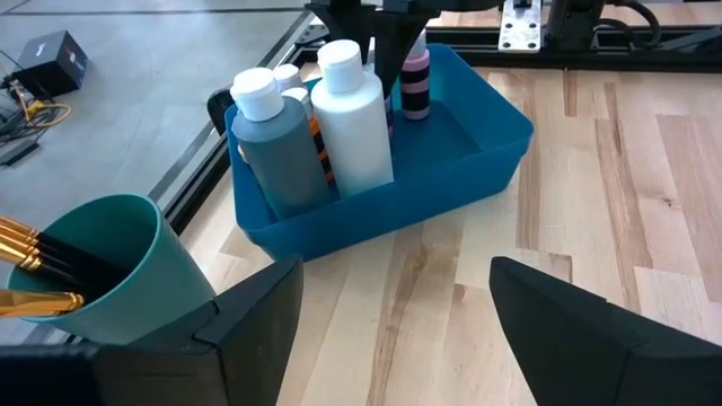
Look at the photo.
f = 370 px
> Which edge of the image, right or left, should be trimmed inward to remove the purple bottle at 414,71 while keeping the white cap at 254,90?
right
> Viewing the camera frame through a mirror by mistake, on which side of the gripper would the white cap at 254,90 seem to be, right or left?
right
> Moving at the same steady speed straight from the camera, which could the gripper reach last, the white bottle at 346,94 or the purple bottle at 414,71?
the purple bottle
